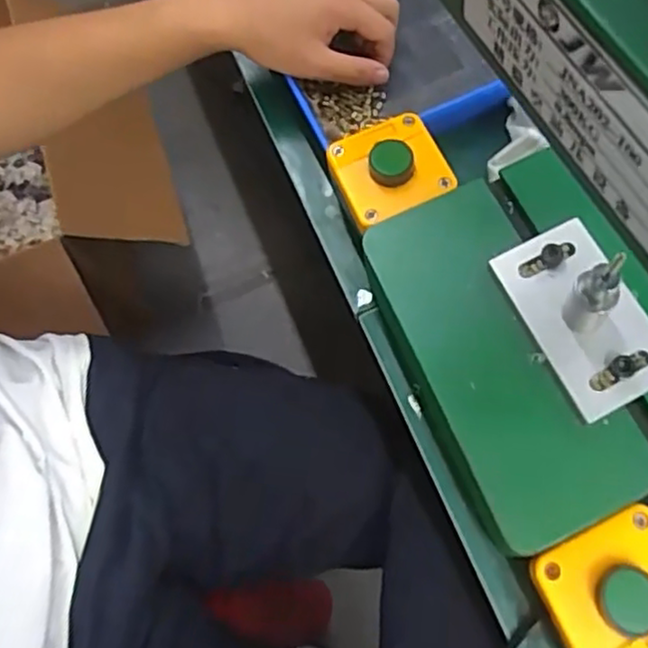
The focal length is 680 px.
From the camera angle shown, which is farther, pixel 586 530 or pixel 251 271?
pixel 251 271

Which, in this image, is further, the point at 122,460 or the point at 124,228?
the point at 124,228

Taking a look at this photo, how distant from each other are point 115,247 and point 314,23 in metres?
0.682

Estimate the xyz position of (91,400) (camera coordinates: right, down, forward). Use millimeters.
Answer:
(-172, 50, 552)

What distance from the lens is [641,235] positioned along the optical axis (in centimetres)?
12.3

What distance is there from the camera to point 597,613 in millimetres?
341

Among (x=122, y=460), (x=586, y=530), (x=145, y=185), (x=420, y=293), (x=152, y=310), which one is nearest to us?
(x=586, y=530)

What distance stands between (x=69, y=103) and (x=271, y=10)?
0.539 feet

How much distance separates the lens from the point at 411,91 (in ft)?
1.643

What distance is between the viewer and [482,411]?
1.199ft

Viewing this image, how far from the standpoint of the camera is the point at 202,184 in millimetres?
1315

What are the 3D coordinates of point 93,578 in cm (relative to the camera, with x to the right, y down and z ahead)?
(-14.9, 16.1, 51.1)

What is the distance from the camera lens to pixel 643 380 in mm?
347

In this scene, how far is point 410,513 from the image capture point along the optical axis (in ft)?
1.741

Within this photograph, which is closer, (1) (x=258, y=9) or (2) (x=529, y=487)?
(2) (x=529, y=487)

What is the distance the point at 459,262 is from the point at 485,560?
167 mm

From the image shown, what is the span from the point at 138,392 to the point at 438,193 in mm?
293

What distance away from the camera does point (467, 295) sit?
38.6cm

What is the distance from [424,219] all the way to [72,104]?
27.8 centimetres

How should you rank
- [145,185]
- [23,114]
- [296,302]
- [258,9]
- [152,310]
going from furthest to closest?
[296,302]
[152,310]
[145,185]
[23,114]
[258,9]

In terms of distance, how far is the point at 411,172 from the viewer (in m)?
0.414

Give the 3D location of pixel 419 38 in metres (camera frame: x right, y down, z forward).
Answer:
(0.077, -0.231, 0.510)

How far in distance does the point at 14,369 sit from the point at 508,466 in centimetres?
39.4
